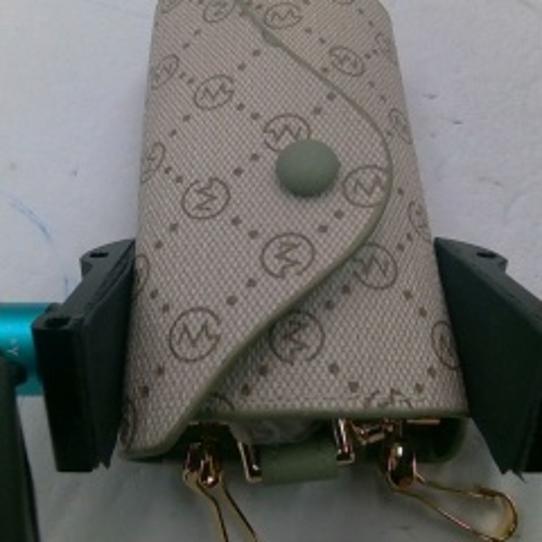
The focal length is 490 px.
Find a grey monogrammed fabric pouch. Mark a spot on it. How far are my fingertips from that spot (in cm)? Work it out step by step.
Where the fingertips would meet: at (285, 303), depth ≈ 11.4 cm
Grey monogrammed fabric pouch: at (292, 326), depth ≈ 7.6 cm
Forward = object depth - fingertip depth = 7.6 - 11.4 = -3.8 cm
Right of the fingertips ≈ -0.2 cm
Down from the fingertips ≈ 0.1 cm
Total distance = √(forward² + right² + down²) = √((-3.8)² + (-0.2)² + 0.1²) = 3.8 cm
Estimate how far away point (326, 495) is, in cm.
9.2
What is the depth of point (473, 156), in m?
0.128
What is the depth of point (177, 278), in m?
0.079
